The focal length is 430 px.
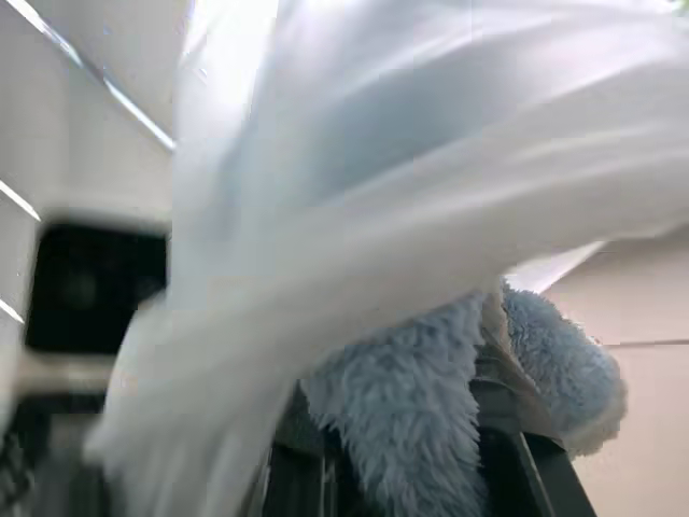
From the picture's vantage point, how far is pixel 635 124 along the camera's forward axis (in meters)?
0.071

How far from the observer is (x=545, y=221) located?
0.220ft

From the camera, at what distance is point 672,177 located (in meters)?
0.067

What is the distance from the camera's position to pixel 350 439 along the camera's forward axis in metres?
0.059

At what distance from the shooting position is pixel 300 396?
6.7cm

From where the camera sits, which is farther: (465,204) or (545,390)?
(545,390)

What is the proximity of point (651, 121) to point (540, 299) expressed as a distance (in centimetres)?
4.6

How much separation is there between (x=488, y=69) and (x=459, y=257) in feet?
0.115

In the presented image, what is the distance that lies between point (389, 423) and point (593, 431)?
0.062m

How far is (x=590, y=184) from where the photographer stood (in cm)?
6.7

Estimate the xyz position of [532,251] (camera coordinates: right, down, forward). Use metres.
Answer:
(0.031, -0.001, 0.068)

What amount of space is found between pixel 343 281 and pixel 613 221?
4.4cm

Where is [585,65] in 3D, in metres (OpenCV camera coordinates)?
(0.043, -0.034, 0.075)

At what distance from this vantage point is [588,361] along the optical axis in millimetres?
95

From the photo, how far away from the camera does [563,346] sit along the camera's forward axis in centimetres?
9.6

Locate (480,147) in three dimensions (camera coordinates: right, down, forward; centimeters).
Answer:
(2.3, -1.8, 7.0)

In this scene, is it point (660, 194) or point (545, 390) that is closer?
point (660, 194)

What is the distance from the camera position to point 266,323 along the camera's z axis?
7.3 centimetres

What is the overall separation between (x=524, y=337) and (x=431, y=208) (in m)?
0.048

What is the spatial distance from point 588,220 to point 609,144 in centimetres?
1.3

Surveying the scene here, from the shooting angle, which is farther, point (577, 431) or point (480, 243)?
point (577, 431)
